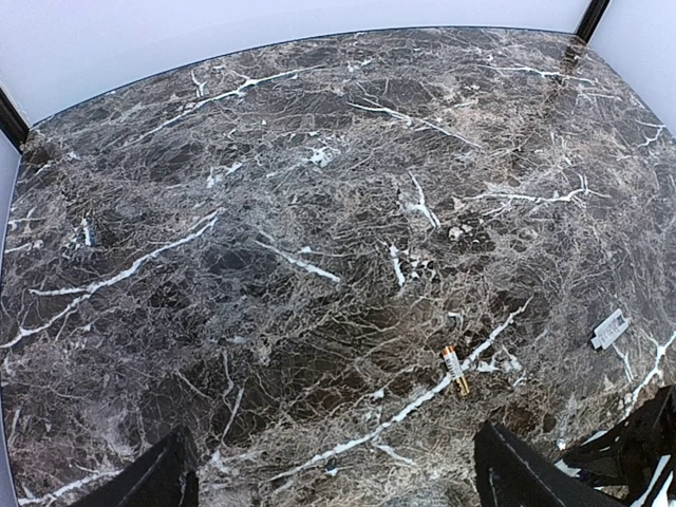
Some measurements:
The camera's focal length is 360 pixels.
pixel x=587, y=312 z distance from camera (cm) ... 30
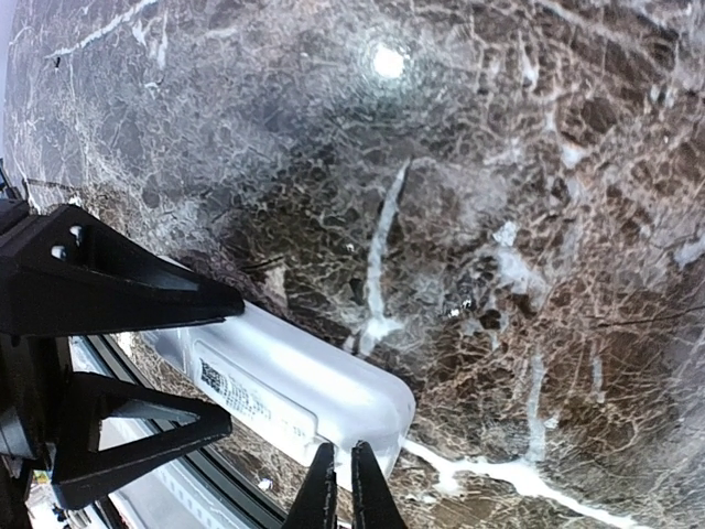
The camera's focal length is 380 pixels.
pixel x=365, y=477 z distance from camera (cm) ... 7
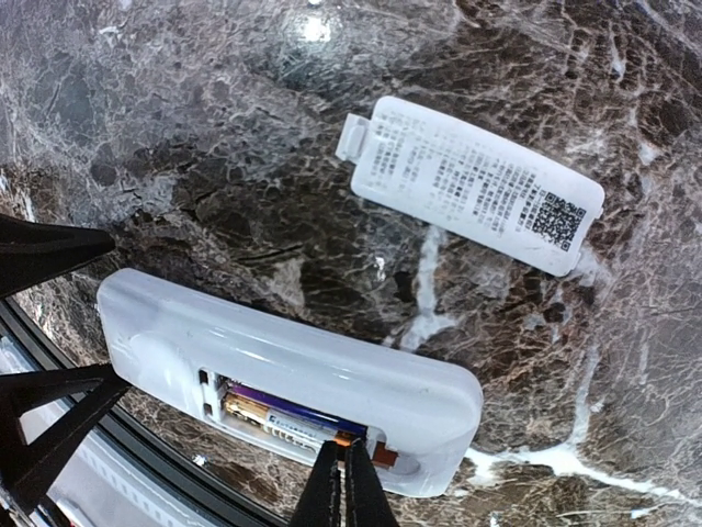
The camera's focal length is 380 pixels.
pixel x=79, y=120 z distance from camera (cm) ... 12
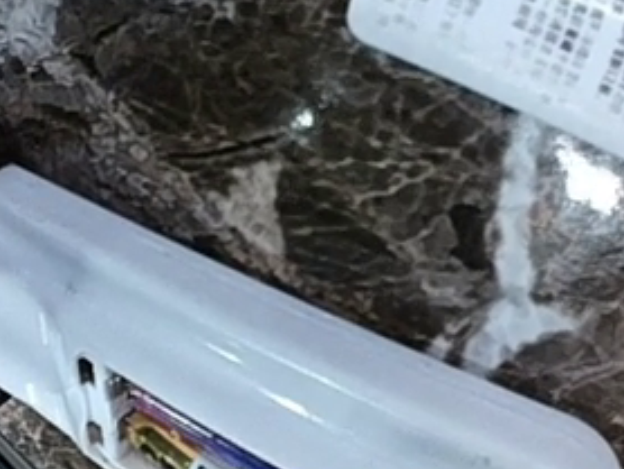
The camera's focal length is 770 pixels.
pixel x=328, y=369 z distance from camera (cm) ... 9
